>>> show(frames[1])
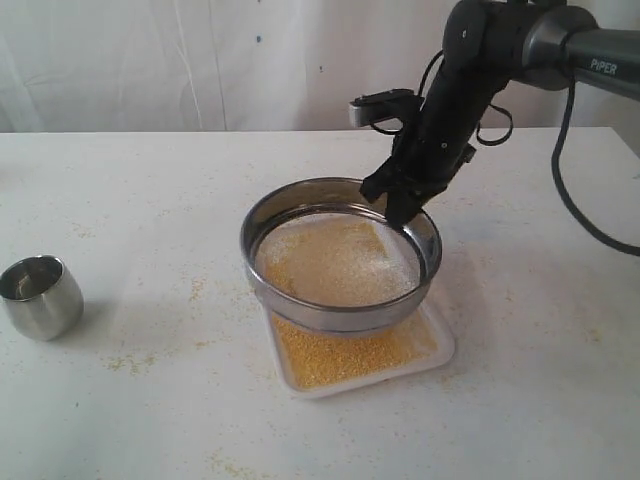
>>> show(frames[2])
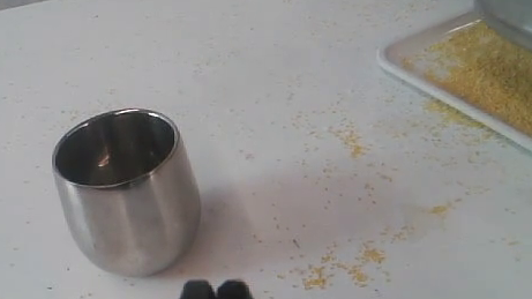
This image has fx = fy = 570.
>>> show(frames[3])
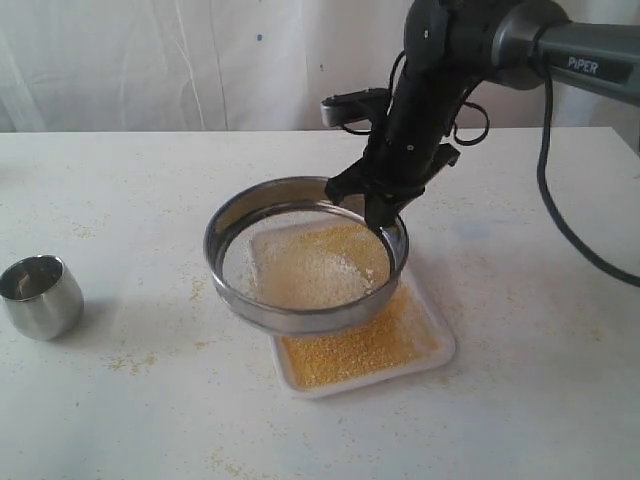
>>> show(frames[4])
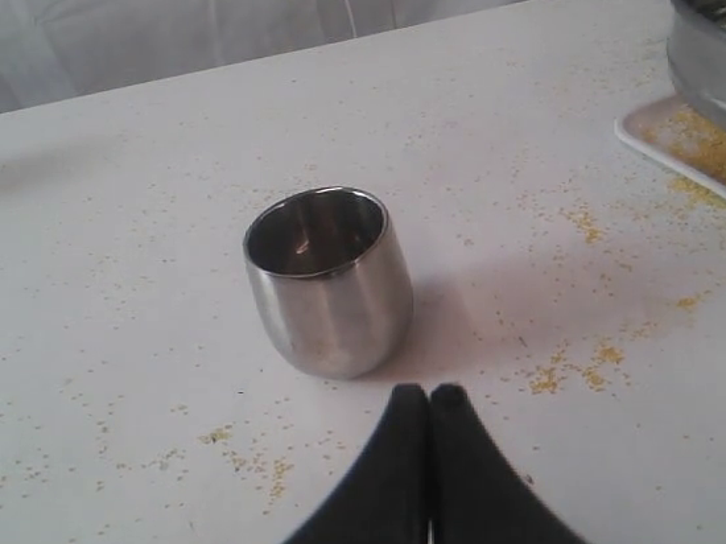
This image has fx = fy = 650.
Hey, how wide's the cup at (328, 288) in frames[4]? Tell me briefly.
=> 7 cm or so.
